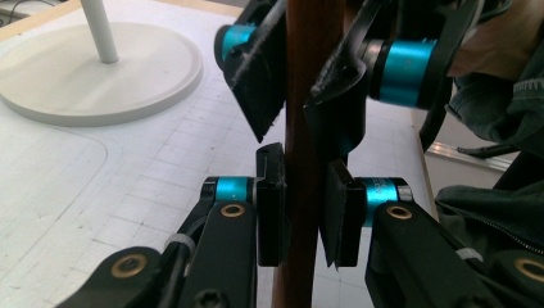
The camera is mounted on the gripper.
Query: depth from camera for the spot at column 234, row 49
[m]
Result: Approx. 0.10 meters
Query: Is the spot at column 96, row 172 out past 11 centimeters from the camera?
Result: Yes
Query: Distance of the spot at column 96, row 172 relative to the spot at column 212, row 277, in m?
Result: Approx. 0.22 meters
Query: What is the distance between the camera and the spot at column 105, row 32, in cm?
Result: Approx. 29 centimeters
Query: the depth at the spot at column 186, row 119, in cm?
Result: Approx. 28 centimeters
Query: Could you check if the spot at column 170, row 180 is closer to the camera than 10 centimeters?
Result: No
